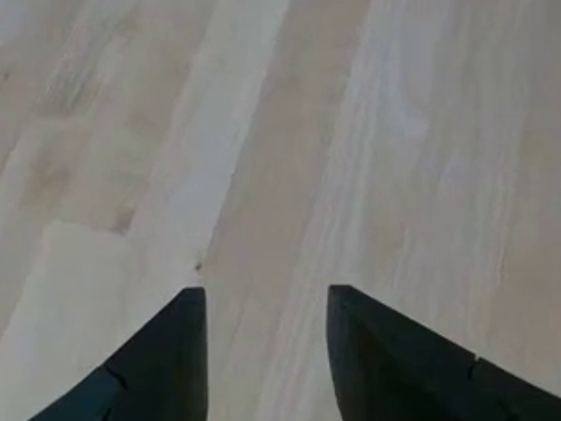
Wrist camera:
Which one is farther, camera-wise: the spot at (x=30, y=144) or the spot at (x=530, y=280)?
the spot at (x=30, y=144)
Has the spot at (x=302, y=19) got more than 300 millimetres of space between it and the camera?
yep
Which is the far one, the spot at (x=56, y=34) or the spot at (x=381, y=138)?
the spot at (x=56, y=34)
How much distance separates the camera from the spot at (x=556, y=238) (mm)?
295 millimetres
If you measured straight from the spot at (x=144, y=350) to the spot at (x=381, y=138) with a ruler, what would you get (mm)?
264 millimetres
What's the distance to the spot at (x=144, y=350) from the camera position (mm)?
78 millimetres
I want to know how far the spot at (x=302, y=19) is from the spot at (x=530, y=280). Answer in mm.
195 millimetres
